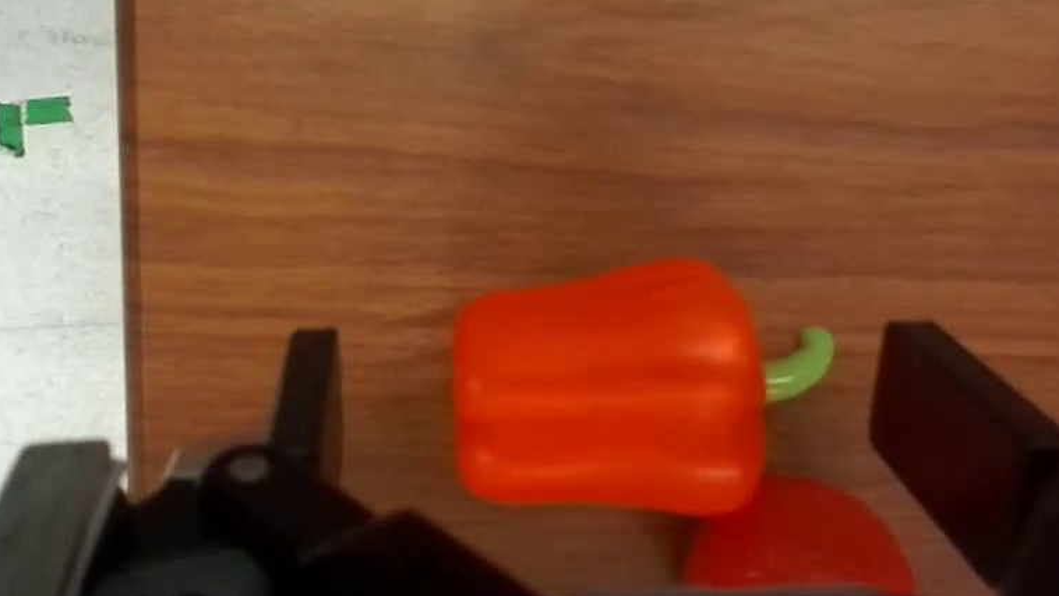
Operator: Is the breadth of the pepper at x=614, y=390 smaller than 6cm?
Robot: Yes.
